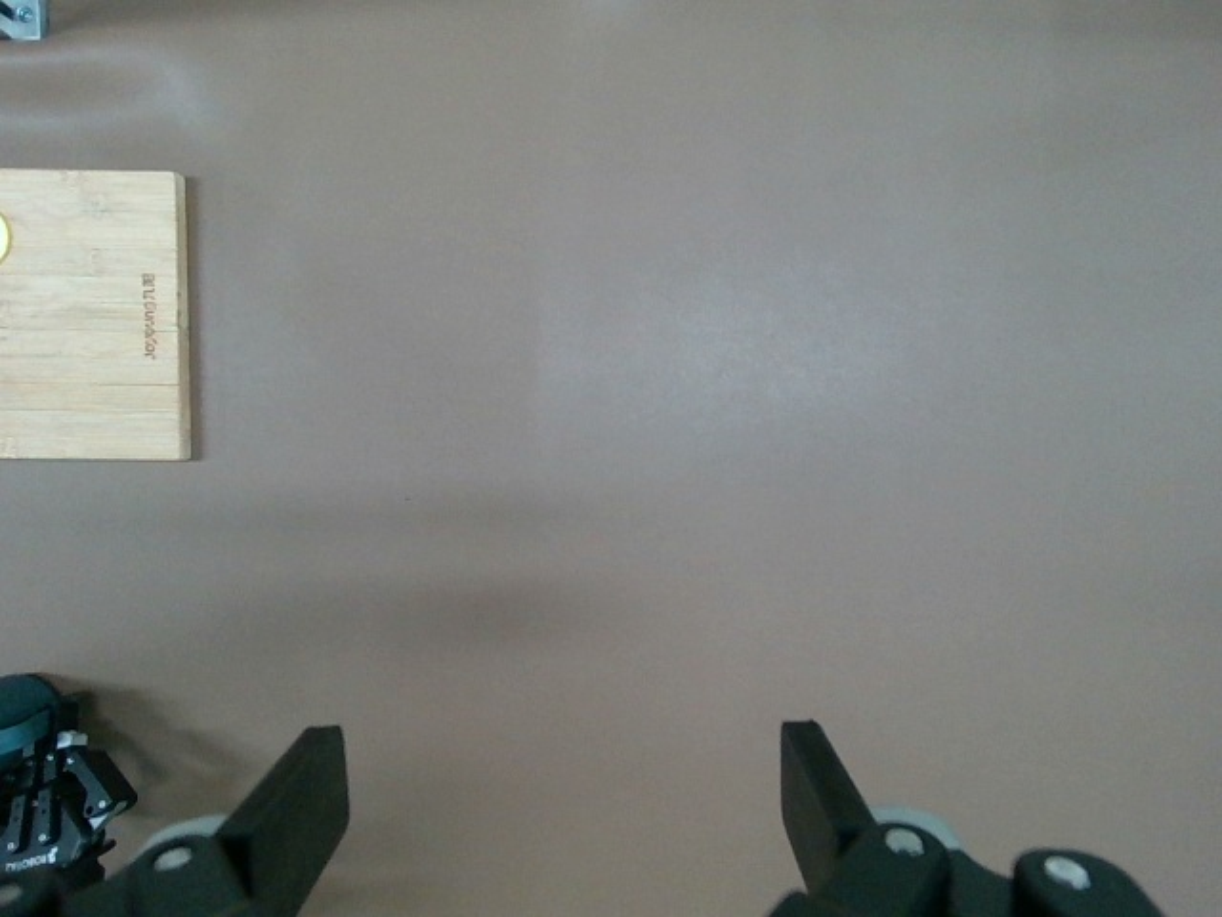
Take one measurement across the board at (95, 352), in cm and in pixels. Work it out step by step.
Physical span: about 23.5 cm
Edge pixels: (95, 172), (95, 457)
Span in the image = 457 - 172 = 285 px
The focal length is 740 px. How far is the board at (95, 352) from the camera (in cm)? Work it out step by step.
Depth = focal length * physical span / span in the image = 740 * 23.5 / 285 = 61.0 cm
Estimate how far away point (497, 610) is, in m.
0.636
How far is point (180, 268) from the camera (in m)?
0.611
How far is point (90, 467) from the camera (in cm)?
63.0
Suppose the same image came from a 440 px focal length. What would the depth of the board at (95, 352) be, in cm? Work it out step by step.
Depth = focal length * physical span / span in the image = 440 * 23.5 / 285 = 36.3 cm
